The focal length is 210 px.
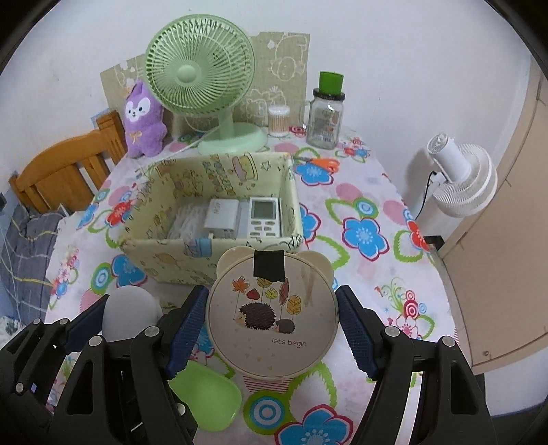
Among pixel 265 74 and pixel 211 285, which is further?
pixel 265 74

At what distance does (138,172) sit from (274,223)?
0.39 m

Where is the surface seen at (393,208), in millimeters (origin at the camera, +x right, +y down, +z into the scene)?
(227, -49, 348)

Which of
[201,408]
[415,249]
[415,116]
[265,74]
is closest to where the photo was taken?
[201,408]

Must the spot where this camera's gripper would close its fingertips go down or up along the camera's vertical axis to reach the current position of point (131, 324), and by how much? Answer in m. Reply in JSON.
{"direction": "down", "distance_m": 0.019}

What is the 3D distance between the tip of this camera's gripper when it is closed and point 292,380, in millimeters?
139

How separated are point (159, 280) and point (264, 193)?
0.20 m

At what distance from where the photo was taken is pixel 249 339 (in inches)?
3.97

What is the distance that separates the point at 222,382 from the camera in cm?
18.2

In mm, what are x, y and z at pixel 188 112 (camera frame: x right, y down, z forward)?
(-163, -236, 334)

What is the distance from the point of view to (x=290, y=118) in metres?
0.53

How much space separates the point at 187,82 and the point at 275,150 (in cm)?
25.1

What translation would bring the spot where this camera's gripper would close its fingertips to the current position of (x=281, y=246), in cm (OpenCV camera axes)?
(0.6, -2.6, 5.8)

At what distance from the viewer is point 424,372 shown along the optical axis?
0.183 feet

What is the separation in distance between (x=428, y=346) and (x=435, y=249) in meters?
1.50

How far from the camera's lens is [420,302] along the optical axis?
23.7 centimetres

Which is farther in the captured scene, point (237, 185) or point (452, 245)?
point (452, 245)

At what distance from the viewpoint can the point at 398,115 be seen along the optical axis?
1.664 feet

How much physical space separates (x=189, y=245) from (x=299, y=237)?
100mm

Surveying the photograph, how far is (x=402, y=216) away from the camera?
337 millimetres

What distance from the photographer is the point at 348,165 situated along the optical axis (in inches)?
16.86

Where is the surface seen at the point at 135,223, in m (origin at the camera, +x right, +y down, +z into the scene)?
(-0.161, -0.013, 0.211)

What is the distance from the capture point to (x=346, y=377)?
18.8 cm

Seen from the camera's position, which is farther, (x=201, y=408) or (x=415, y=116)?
(x=415, y=116)

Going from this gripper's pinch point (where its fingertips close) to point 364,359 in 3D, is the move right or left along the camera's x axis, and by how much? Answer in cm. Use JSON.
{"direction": "right", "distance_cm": 3.6}

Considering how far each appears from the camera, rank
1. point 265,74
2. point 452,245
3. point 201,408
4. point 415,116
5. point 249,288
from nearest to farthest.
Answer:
point 249,288 → point 201,408 → point 265,74 → point 415,116 → point 452,245

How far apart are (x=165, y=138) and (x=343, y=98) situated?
0.50 m
